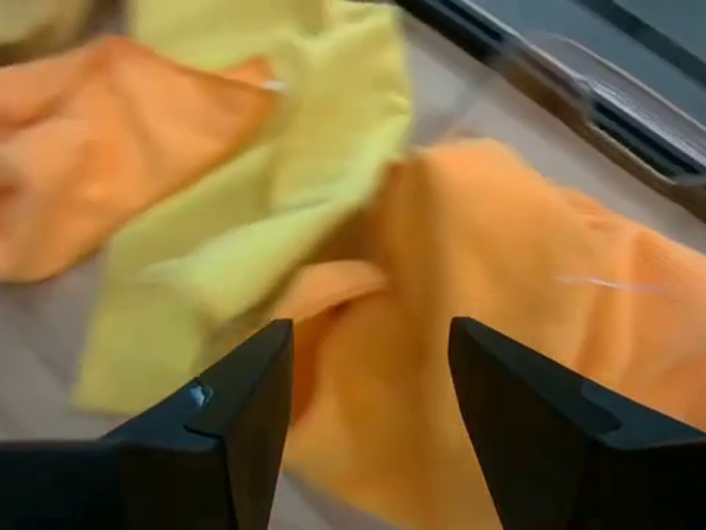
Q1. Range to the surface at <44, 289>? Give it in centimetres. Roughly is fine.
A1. 30

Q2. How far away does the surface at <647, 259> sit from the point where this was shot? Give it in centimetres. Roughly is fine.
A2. 20

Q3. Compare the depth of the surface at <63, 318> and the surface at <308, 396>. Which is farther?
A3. surface at <63, 318>

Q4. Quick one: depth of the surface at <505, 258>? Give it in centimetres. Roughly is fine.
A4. 19

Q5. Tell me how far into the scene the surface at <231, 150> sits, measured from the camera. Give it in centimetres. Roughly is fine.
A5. 32

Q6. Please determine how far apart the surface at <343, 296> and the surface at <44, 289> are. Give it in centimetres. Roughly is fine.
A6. 21

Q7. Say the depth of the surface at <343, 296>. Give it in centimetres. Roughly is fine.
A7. 21

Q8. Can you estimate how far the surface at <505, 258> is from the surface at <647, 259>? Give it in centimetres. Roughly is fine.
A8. 6

